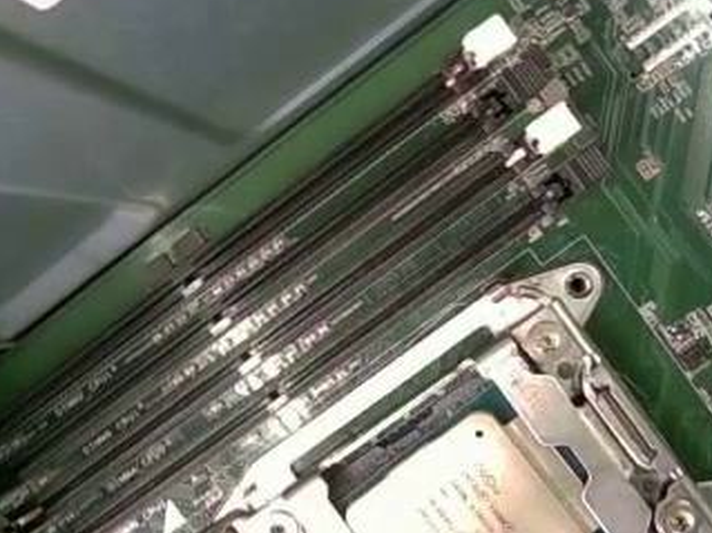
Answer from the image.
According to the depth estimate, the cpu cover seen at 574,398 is 179 millimeters from the camera.
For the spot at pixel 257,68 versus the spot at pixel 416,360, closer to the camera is the spot at pixel 257,68.
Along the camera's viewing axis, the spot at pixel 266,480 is 192 millimeters out.
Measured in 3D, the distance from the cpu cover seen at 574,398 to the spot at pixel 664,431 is 22 millimeters.
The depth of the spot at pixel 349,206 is 187 millimeters.
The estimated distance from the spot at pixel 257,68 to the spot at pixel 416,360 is 72 millimeters.
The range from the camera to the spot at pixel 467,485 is 180 millimeters.
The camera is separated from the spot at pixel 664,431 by 183 millimeters.
